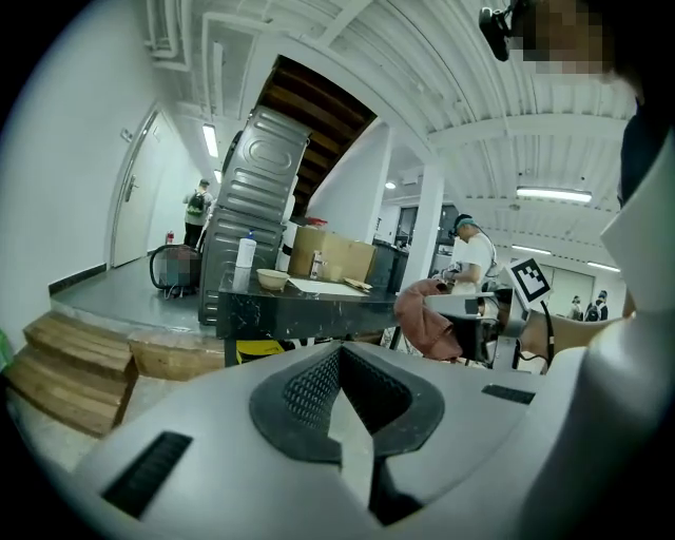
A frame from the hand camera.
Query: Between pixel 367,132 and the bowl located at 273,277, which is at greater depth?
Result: pixel 367,132
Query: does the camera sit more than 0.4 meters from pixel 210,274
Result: Yep
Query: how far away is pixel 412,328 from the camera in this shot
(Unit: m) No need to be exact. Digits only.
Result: 0.2
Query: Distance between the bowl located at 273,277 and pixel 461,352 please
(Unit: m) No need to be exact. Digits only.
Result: 0.5
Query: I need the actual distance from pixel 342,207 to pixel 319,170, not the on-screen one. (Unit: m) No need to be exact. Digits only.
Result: 0.8
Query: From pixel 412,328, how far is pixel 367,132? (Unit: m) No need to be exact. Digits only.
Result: 2.5
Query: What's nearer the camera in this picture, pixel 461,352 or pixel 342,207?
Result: pixel 461,352
